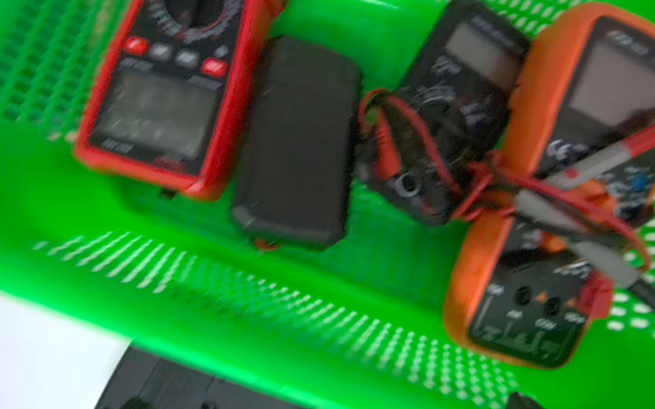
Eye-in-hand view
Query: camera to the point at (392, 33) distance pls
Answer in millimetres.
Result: 272 mm.
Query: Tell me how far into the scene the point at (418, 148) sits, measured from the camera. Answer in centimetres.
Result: 21.1 cm.
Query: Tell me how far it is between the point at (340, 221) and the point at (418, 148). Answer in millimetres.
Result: 58 mm.
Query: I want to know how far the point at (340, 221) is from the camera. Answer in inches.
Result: 8.2 in.
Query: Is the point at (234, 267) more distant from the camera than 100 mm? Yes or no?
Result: Yes.
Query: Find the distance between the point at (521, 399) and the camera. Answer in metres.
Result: 0.091 m.
